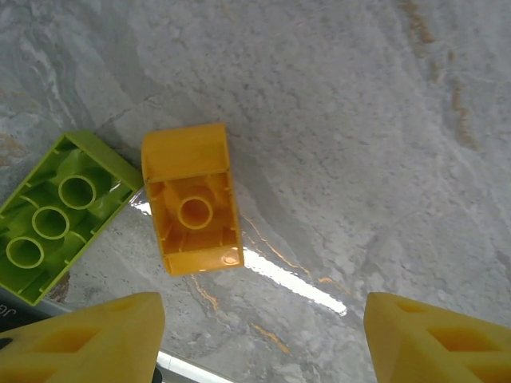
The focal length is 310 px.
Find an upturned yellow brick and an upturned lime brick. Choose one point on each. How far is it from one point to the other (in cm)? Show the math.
Upturned yellow brick: pixel (194, 199), depth ≈ 11.9 cm
Upturned lime brick: pixel (47, 217), depth ≈ 11.8 cm
Difference in the image plane ≈ 5.7 cm
Depth difference = 11.9 - 11.8 = 0.1 cm
Distance = √(difference in the image plane² + depth difference²) = √(5.7² + 0.1²) = 5.7 cm
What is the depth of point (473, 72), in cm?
13.8
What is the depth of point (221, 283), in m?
0.152
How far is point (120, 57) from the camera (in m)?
0.123
